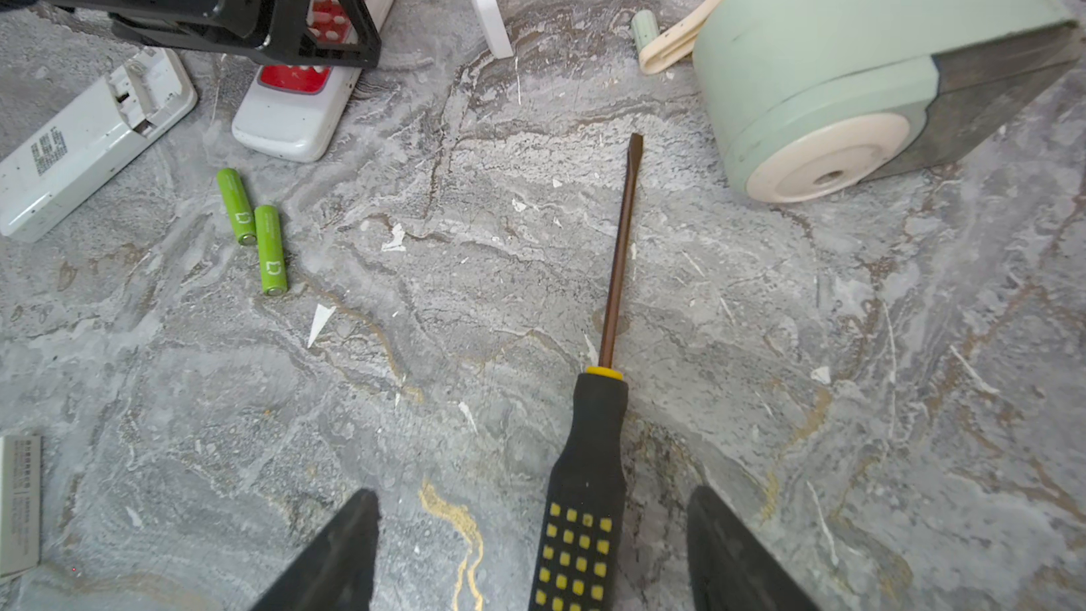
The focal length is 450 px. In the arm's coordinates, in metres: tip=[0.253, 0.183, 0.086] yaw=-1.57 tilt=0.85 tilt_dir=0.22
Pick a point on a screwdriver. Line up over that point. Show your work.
Screwdriver: pixel (586, 489)
Where the gripper would land: (564, 486)
Offset right in the picture ≈ 0.007 m
Offset up in the picture ≈ -0.001 m
Picture right, in the arm's axes = (cos(yaw), sin(yaw)) = (cos(-1.57), sin(-1.57)) = (0.001, -1.000)
Picture up, in the arm's axes = (-sin(yaw), cos(yaw)) = (1.000, 0.001)
Move = offset right * picture right + offset up * picture up = 0.007 * (0.001, -1.000) + (-0.001) * (1.000, 0.001) = (-0.001, -0.007) m
Target = tip + move = (0.253, 0.183) + (-0.001, -0.007) = (0.252, 0.176) m
Distance to move = sqrt((-0.001)^2 + (-0.007)^2) = 0.007 m
Lined up to begin with (within 0.02 m)? 0.007 < 0.02, so yes
